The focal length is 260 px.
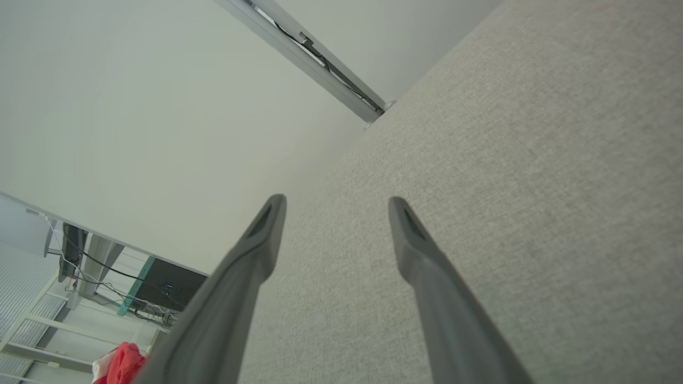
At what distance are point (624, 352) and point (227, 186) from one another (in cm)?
87.3

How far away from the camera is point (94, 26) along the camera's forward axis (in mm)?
549

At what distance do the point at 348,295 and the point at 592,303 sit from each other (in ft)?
0.513

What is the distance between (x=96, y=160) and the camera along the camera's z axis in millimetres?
778

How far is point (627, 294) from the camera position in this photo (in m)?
0.096

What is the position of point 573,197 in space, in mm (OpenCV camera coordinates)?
(117, 4, 127)

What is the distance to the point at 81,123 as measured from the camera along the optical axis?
0.699 m

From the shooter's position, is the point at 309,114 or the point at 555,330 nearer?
the point at 555,330

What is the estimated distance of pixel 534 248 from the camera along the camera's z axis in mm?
129

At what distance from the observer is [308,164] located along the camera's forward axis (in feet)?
2.523

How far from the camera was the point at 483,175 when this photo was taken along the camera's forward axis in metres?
0.174

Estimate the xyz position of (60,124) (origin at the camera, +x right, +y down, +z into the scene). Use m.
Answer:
(-0.793, -0.186, 0.700)

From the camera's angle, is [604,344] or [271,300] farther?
[271,300]

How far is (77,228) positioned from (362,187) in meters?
1.282

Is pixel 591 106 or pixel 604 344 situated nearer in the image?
pixel 604 344

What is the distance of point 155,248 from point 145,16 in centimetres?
85.3

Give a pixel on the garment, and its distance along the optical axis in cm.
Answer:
(121, 362), 41.7 cm

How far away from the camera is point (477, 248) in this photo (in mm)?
152
